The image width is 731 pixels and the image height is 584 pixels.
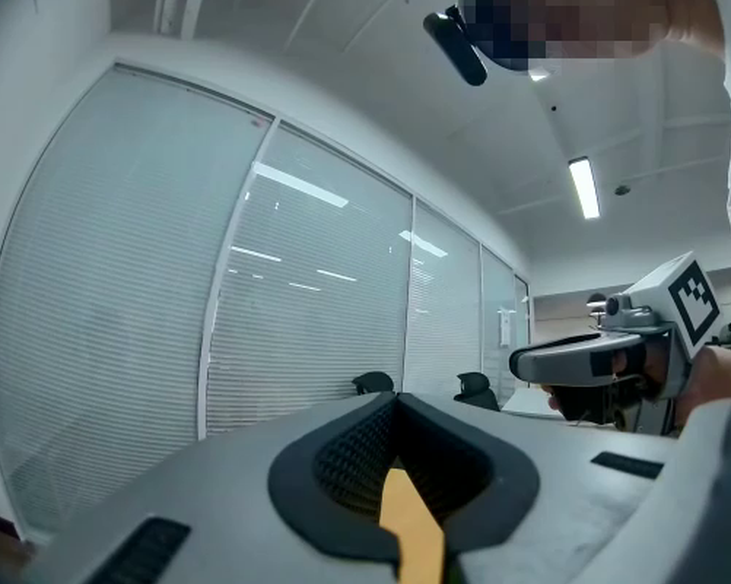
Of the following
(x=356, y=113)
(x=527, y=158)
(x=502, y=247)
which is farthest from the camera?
(x=502, y=247)

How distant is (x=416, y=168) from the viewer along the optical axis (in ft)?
5.64

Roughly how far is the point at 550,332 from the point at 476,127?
425.2 cm

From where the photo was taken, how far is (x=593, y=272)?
2568mm

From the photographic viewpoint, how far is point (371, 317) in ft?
4.21

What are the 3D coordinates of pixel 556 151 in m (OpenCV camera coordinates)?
(2.260, -1.734, 1.788)

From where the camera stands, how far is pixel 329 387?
108.8 cm

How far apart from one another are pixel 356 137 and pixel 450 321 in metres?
1.58

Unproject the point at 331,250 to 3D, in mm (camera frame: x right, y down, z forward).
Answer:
(-183, -223, 1179)

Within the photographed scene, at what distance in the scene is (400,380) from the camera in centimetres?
135.8

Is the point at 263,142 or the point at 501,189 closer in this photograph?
the point at 263,142

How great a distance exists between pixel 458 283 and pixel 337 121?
1.62 m

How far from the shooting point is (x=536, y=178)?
7.618 ft

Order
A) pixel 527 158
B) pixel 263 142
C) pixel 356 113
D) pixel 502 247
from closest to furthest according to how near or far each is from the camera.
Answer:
1. pixel 263 142
2. pixel 356 113
3. pixel 527 158
4. pixel 502 247

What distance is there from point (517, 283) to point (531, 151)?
6.377 ft

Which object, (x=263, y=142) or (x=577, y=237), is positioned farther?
(x=577, y=237)

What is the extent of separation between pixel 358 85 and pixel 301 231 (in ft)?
4.76

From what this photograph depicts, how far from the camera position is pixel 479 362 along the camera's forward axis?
194.9 cm

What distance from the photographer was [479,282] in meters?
2.12

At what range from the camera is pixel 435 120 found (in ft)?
6.39

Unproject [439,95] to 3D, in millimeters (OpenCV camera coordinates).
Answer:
(681, -1973, 1670)

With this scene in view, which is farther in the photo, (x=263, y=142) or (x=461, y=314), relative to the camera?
(x=461, y=314)

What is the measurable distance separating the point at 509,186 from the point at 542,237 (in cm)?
147.8
